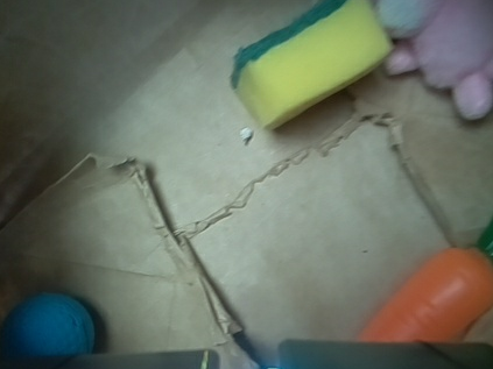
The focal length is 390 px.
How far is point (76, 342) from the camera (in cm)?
16.9
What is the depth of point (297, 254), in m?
0.18
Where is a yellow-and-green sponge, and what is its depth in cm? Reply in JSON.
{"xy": [336, 43], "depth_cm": 13.2}
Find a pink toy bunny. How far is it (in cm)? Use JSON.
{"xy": [452, 16], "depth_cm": 13.4}
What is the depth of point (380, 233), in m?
0.17
